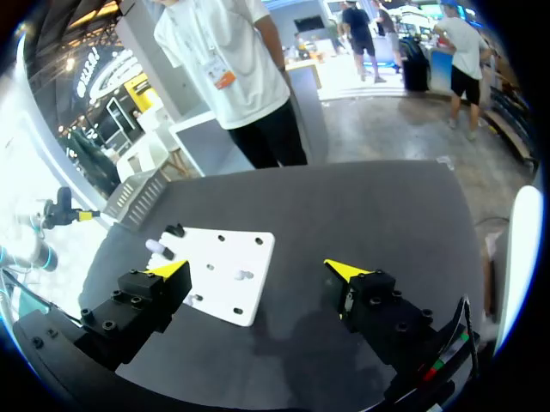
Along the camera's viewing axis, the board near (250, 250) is 0.298 metres out.
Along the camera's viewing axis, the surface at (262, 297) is 0.242 metres out.
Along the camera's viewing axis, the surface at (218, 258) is 0.309 metres out.
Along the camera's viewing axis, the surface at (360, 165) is 0.329 metres out.
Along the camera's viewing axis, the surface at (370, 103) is 1.794 metres out.
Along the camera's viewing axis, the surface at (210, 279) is 0.286 metres out.
